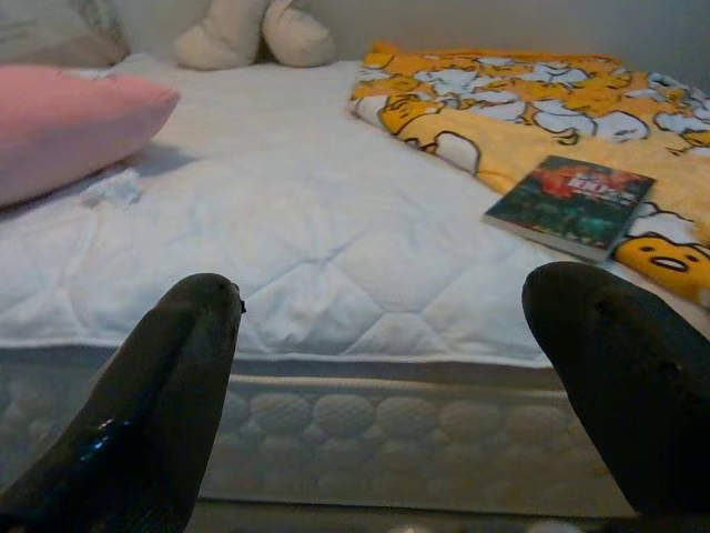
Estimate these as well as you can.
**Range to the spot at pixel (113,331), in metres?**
0.442

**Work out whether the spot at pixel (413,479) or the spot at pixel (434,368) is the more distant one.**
spot at pixel (413,479)

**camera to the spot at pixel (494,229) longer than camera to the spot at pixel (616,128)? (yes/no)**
No.

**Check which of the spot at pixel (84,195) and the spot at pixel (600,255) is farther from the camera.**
spot at pixel (84,195)

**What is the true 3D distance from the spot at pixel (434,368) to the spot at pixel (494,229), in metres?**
0.184

